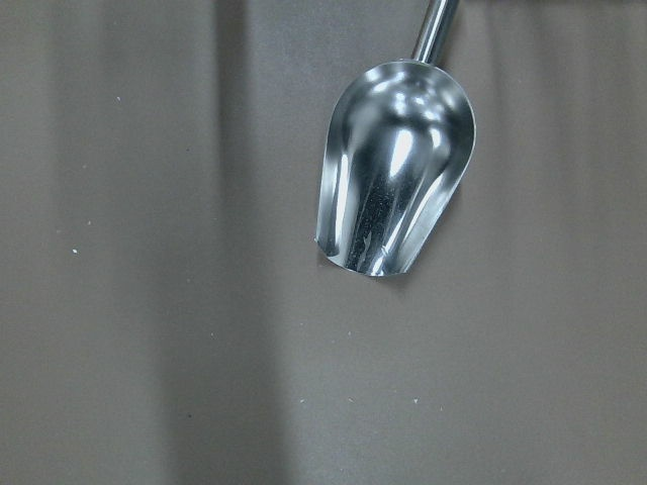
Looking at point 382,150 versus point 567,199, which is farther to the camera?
point 567,199

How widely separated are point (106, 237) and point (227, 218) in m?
0.09

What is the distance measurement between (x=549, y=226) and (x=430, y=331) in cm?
11.7

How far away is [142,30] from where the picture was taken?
0.35 metres

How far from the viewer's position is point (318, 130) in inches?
13.67

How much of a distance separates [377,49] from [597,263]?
22.7 centimetres

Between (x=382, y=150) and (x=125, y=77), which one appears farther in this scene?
(x=125, y=77)

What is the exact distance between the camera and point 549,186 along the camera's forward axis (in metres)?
0.34

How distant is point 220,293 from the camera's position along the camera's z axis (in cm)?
34.5

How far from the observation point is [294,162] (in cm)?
34.7

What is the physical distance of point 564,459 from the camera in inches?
13.41

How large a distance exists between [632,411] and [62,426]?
419mm

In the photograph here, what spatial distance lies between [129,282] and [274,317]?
0.11 meters

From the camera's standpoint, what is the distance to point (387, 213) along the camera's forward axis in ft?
1.08

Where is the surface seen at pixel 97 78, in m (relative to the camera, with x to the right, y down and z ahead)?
(-0.170, -0.122, 0.349)

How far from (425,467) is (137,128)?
0.33 m

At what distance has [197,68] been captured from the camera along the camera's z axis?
348mm

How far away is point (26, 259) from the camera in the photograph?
34.6cm

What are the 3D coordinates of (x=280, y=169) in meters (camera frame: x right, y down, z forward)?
(-0.033, -0.053, 0.346)

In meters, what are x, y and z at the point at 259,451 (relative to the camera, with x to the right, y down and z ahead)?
(-0.048, 0.154, 0.342)

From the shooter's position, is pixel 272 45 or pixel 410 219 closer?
pixel 410 219
